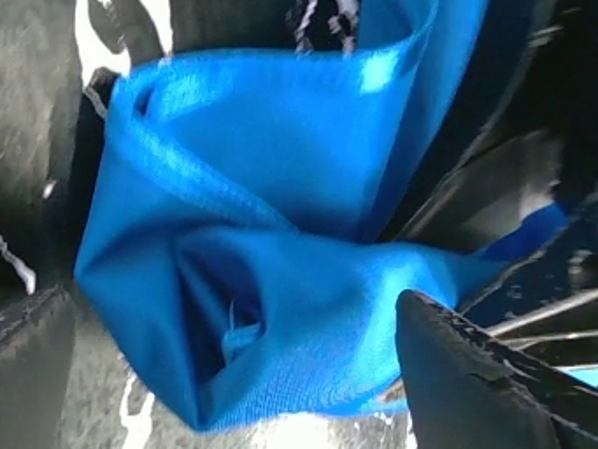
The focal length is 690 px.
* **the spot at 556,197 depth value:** 8 in
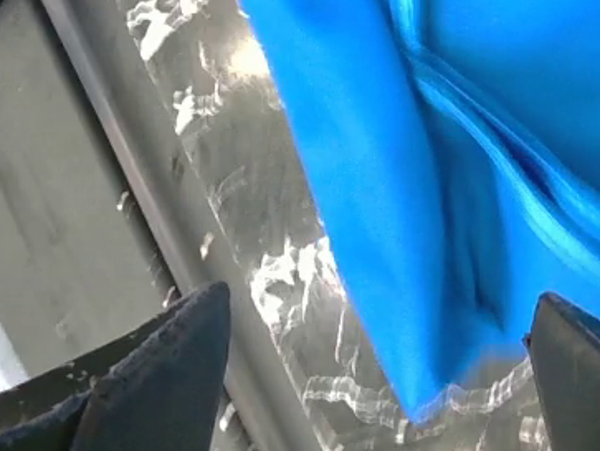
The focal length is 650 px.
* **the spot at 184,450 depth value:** 5 in
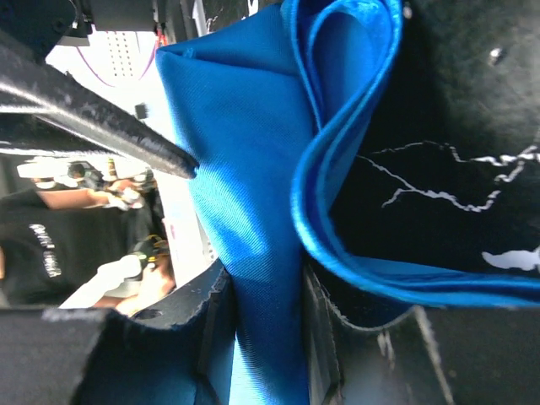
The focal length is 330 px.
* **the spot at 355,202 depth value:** 4 in
